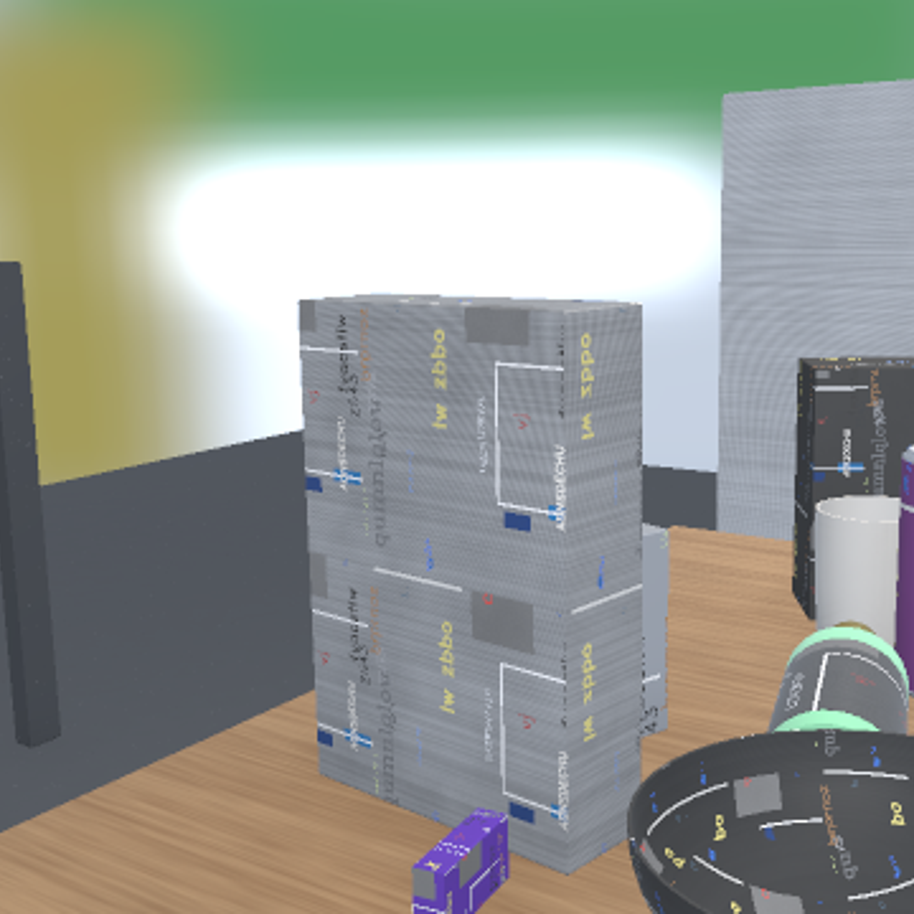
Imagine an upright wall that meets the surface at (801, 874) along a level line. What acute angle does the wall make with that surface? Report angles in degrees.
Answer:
52
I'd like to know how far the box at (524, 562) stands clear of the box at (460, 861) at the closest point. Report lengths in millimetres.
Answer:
17
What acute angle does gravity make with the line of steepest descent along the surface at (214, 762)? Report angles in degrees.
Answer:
90
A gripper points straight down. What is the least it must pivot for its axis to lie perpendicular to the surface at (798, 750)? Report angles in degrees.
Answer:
82
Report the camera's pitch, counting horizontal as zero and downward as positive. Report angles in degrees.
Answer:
11
